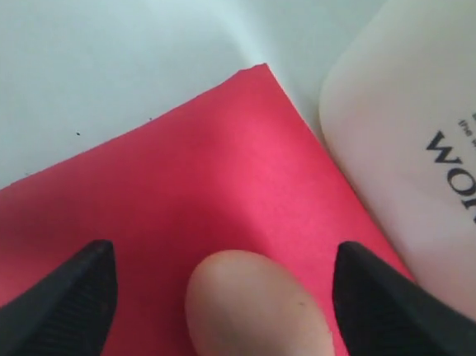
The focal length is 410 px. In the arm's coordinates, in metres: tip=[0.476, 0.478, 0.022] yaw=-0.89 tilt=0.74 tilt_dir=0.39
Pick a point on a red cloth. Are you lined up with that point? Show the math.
Red cloth: pixel (228, 172)
Where the gripper would land if lowered vertically: (214, 273)
Offset right in the picture ≈ 0.009 m
Offset up in the picture ≈ 0.041 m
Picture right, in the arm's axes = (cos(yaw), sin(yaw)) = (cos(-0.89), sin(-0.89)) = (0.629, -0.777)
Picture up, in the arm's axes = (-sin(yaw), cos(yaw)) = (0.777, 0.629)
Move = offset right × picture right + offset up × picture up = 0.009 × (0.629, -0.777) + 0.041 × (0.777, 0.629) = (0.038, 0.019) m
New position = tip + move = (0.476, 0.478) + (0.038, 0.019) = (0.514, 0.497) m
Length of the move = √(0.038² + 0.019²) = 0.042 m
Lined up (within 0.02 m)? 0.042 ≥ 0.02, so no
